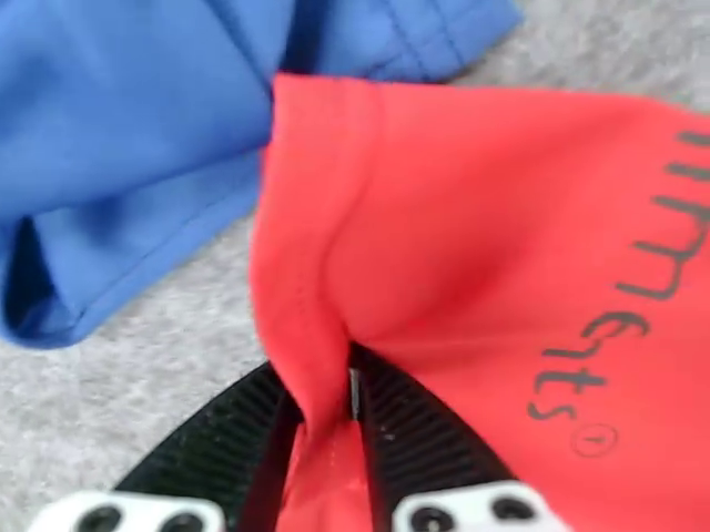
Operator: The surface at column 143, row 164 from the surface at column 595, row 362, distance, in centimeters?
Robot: 10.0 cm
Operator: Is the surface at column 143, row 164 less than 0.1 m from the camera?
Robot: yes
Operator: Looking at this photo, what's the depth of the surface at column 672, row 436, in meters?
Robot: 0.116 m
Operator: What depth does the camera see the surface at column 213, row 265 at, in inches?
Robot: 4.1 in
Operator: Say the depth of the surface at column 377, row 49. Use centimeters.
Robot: 8.0 cm
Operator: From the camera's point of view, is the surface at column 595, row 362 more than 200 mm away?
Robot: no
